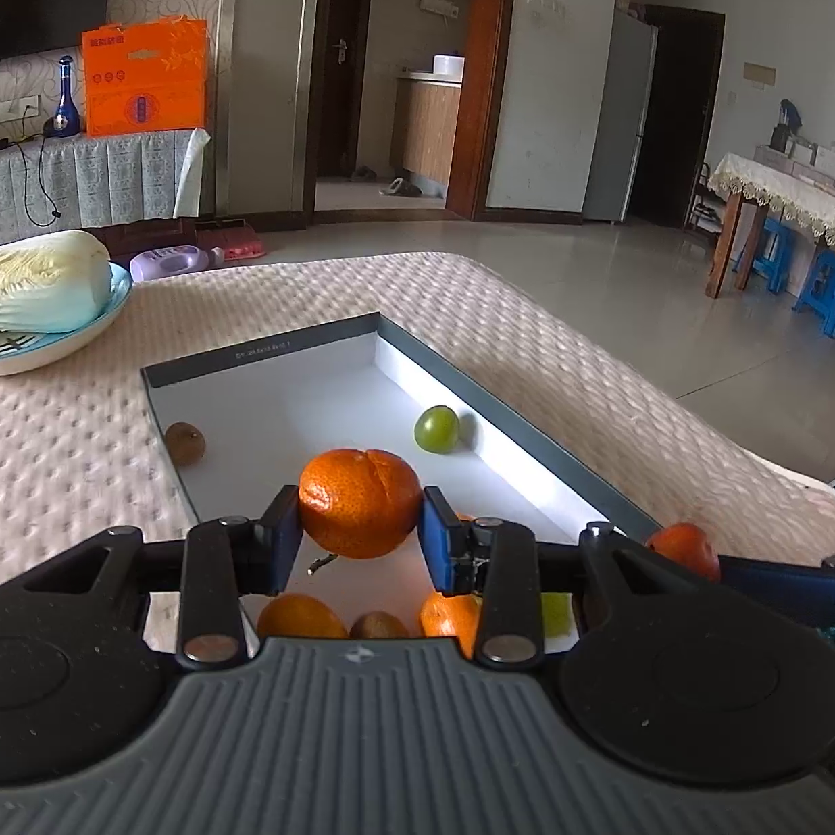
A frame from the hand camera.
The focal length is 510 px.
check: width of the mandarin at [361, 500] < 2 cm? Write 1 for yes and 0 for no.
0
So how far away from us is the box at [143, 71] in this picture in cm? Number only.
126.5
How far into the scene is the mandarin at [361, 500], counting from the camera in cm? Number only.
13.4
